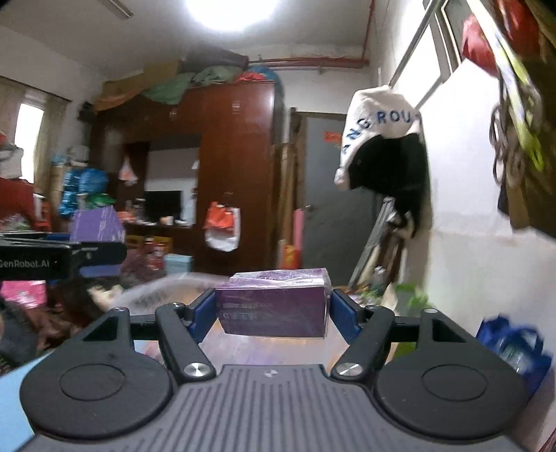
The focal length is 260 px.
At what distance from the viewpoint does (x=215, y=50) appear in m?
2.532

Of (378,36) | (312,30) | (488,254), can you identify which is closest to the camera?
(488,254)

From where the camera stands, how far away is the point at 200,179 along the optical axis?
103.34 inches

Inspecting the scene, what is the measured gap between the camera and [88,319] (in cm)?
78.3

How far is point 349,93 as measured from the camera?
2.769 m

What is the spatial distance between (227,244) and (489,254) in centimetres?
224.8

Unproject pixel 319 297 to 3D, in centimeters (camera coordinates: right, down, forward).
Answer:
(2.0, 3.0, 11.4)

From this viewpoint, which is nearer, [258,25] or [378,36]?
[378,36]

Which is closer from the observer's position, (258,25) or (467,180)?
(467,180)

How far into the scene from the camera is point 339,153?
2.668m

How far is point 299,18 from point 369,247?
2.507 metres

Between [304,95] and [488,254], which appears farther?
[304,95]

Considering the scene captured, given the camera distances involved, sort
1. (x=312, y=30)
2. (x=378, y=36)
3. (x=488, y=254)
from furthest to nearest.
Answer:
(x=312, y=30) > (x=378, y=36) > (x=488, y=254)

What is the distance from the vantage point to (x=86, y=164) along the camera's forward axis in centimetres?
290.3

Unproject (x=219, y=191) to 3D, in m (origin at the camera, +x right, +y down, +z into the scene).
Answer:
(-0.564, -0.404, 2.594)

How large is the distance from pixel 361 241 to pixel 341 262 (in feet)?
1.021

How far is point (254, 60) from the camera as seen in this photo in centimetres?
278.5

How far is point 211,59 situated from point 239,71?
0.416 meters

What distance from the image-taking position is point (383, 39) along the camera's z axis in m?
1.734

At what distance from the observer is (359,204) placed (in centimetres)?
269.6

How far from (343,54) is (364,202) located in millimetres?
1886

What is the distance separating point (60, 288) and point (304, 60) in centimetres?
330.5

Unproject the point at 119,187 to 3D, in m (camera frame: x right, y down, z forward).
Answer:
(-1.982, -0.562, 2.853)
